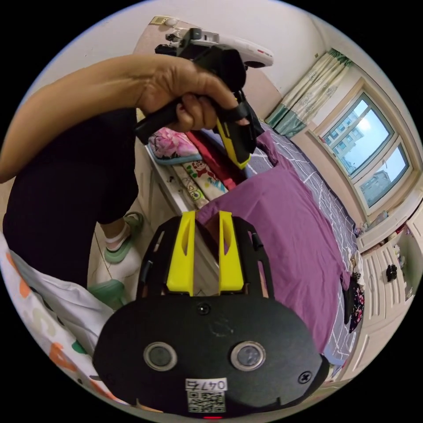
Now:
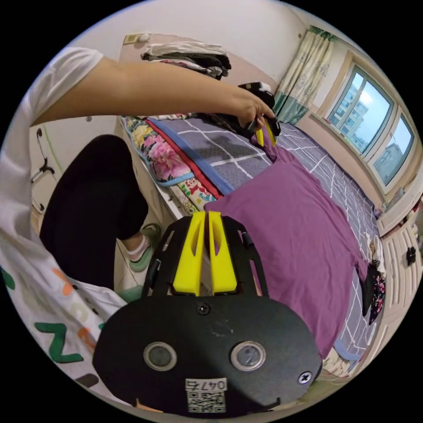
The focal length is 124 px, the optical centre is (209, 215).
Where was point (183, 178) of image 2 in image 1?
[189, 159]
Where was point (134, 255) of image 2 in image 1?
[112, 244]
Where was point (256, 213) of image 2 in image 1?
[265, 209]
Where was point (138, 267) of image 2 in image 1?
[114, 258]
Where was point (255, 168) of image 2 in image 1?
[260, 167]
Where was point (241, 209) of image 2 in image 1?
[252, 201]
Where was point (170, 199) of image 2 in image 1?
[169, 180]
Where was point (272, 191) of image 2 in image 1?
[276, 192]
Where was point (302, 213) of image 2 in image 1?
[300, 217]
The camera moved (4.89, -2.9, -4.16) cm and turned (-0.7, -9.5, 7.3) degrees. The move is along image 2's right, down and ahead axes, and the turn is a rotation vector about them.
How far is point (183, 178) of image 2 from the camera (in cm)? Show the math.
Same point in image 1: (189, 159)
Lens distortion: small
Without the rotation = (189, 159) rotated by (0.7, 9.5, -7.3) degrees = (203, 160)
Disparity in x = 203 - 183 = 20 px
Pixels from centre = 203 - 209 = -6 px
Depth = (focal length × move right - pixels from centre × move ahead) / disparity = (124 × 4.89 - (-6) × (-4.16)) / 20 = (606.36 - 24.96) / 20 = 581.4 / 20 = 29.1 cm
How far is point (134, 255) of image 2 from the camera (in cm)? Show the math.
Same point in image 1: (112, 244)
Lens distortion: too large to triangulate
Depth ≈ 52.4 cm
